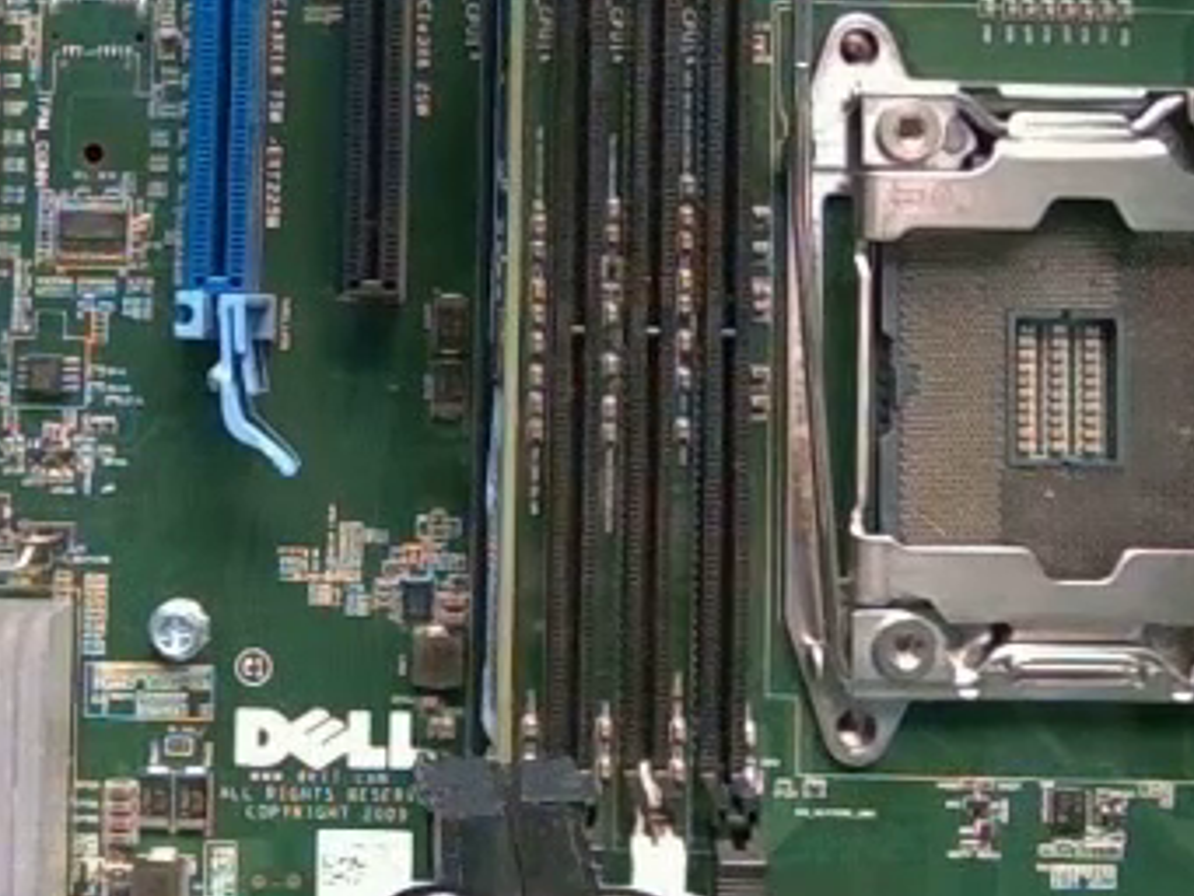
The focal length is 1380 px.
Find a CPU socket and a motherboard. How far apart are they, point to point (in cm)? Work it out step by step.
CPU socket: at (1066, 316), depth ≈ 19.0 cm
Motherboard: at (351, 99), depth ≈ 18.9 cm
Offset across the image ≈ 10.3 cm
Depth offset = 19.0 - 18.9 = 0.1 cm
Total distance = sqrt(offset across the image^2 + depth offset^2) = sqrt(10.3^2 + 0.1^2) = 10.3 cm
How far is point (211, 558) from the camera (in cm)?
19.2
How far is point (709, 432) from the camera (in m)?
0.190
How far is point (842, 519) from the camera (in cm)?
18.9
